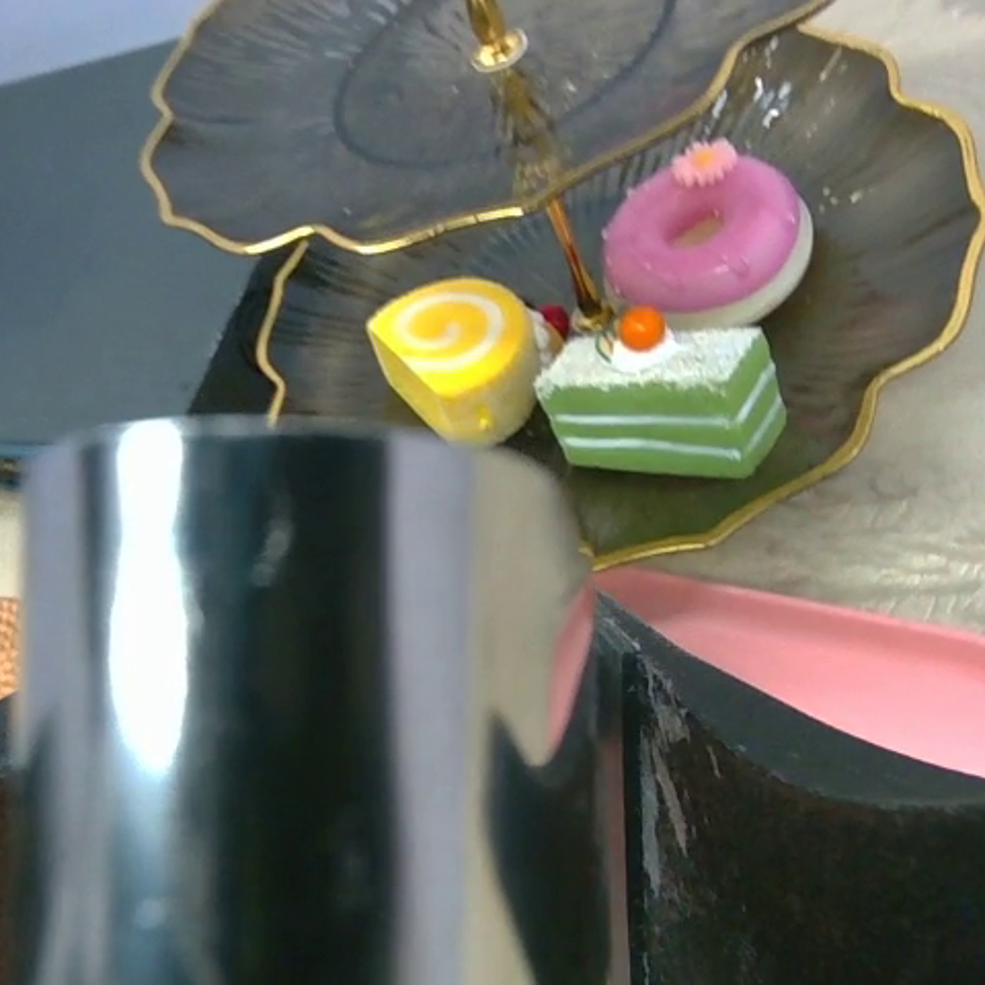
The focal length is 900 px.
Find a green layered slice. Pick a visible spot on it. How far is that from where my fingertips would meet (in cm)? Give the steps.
Where the fingertips would meet: pixel (389, 598), depth ≈ 15.0 cm
Green layered slice: pixel (686, 415), depth ≈ 25.0 cm
Forward = object depth - fingertip depth = 25.0 - 15.0 = 10.0 cm
Right of the fingertips ≈ 8.2 cm
Down from the fingertips ≈ -4.1 cm
Distance = √(forward² + right² + down²) = √(10.0² + 8.2² + (-4.1)²) = 13.6 cm
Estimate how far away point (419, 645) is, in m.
0.07
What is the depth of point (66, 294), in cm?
42.6
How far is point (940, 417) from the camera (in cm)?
26.5
